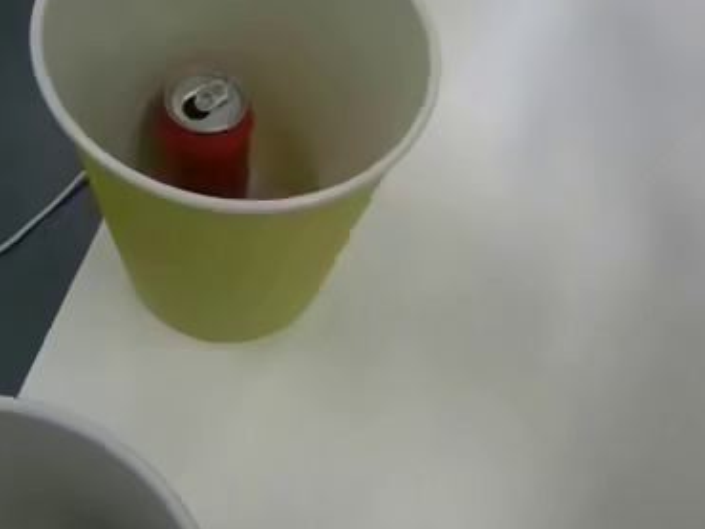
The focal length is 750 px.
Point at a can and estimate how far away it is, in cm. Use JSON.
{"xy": [203, 132], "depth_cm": 46.3}
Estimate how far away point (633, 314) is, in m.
0.637
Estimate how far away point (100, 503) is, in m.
0.350
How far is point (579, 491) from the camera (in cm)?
57.2
